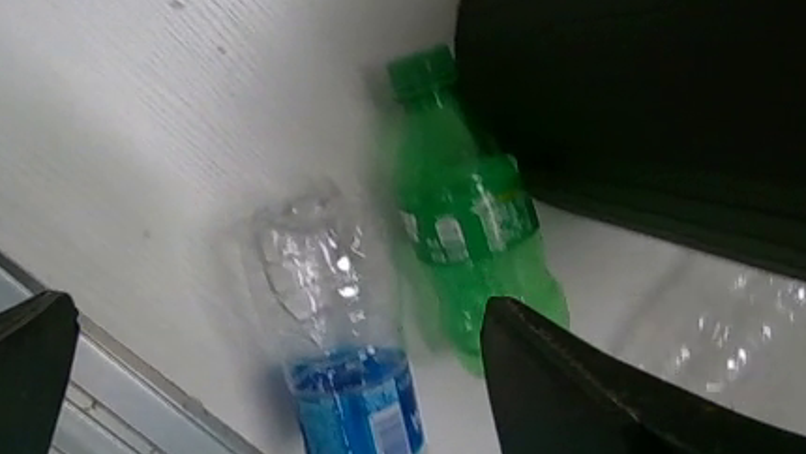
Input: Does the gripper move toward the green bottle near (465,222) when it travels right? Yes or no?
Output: yes
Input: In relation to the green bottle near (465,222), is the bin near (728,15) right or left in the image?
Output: right
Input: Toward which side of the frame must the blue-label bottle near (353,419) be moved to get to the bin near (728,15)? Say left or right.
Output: right
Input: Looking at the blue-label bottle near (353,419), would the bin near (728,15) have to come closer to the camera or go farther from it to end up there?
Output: farther
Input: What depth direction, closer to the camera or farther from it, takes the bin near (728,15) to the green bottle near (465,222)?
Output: farther
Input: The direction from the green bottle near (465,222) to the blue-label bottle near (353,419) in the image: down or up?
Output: down
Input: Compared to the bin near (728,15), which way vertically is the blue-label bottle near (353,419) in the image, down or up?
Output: down
